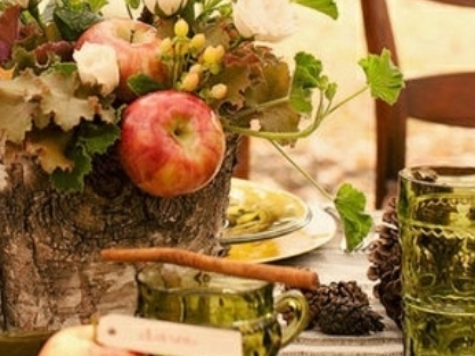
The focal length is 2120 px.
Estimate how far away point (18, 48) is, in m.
1.29
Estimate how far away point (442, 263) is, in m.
1.33
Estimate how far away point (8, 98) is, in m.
1.27
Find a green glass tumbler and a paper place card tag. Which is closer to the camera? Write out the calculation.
Green glass tumbler: pixel (457, 276), depth ≈ 133.0 cm
Paper place card tag: pixel (170, 338), depth ≈ 112.8 cm
Comparison: 112.8 < 133.0
Answer: paper place card tag
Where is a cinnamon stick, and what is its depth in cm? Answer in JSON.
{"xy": [216, 265], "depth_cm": 118.6}
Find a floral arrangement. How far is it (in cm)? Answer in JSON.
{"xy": [72, 35], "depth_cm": 132.4}
